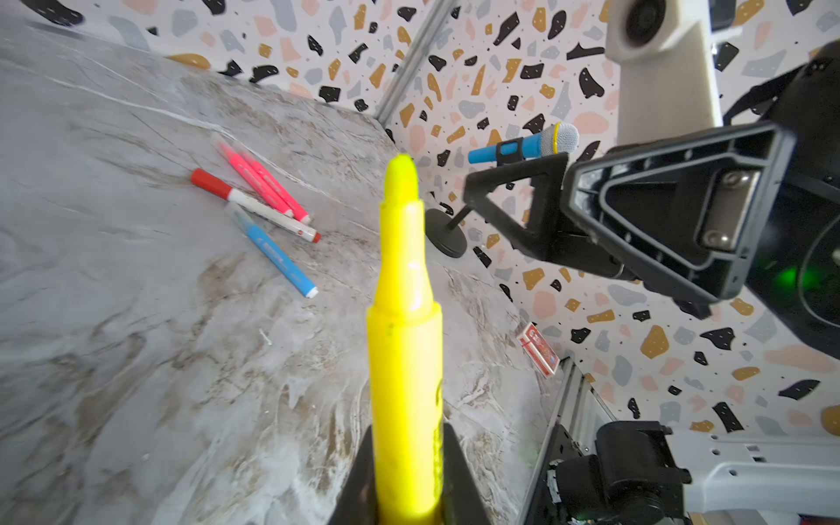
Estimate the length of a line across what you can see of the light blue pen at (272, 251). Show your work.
Real size ≈ 13.5 cm
Edges: (227, 203), (314, 296)
Size in pixels = √((314 - 227)² + (296 - 203)²) = 127 px
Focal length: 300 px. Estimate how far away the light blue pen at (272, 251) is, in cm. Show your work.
Depth = focal length · real size / size in pixels = 300 · 13.5 / 127 = 31.9 cm
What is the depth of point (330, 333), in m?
0.327
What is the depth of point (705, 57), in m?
0.139
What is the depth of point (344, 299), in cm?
36.6
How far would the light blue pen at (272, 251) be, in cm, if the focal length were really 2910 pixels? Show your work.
Depth = focal length · real size / size in pixels = 2910 · 13.5 / 127 = 309.3 cm
